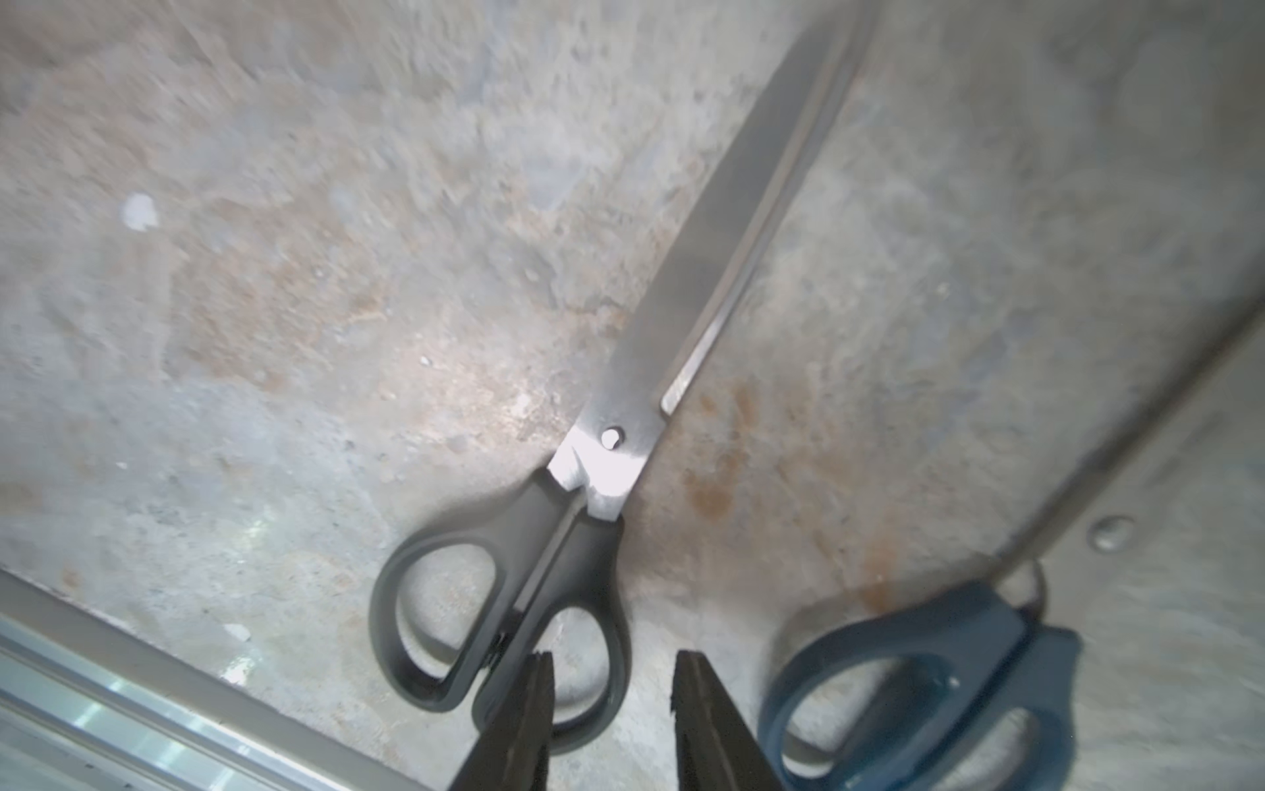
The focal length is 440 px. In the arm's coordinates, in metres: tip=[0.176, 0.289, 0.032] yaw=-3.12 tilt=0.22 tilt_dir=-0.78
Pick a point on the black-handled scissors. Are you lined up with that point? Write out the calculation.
Black-handled scissors: at (551, 550)
Going straight down, the gripper lands at: (631, 607)
Offset right in the picture ≈ -0.019 m
Offset up in the picture ≈ 0.015 m
Picture right, in the arm's axes = (cos(yaw), sin(yaw)) = (cos(-3.12), sin(-3.12)) = (-1.000, -0.022)
Picture up, in the arm's axes = (-sin(yaw), cos(yaw)) = (0.022, -1.000)
Move = offset right × picture right + offset up × picture up = -0.019 × (-1.000, -0.022) + 0.015 × (0.022, -1.000) = (0.019, -0.015) m
Goal = tip + move = (0.176, 0.289) + (0.019, -0.015) = (0.195, 0.274) m
Length of the move = √(0.019² + (-0.015)²) = 0.024 m
Lined up (within 0.02 m)? 0.024 ≥ 0.02, so no
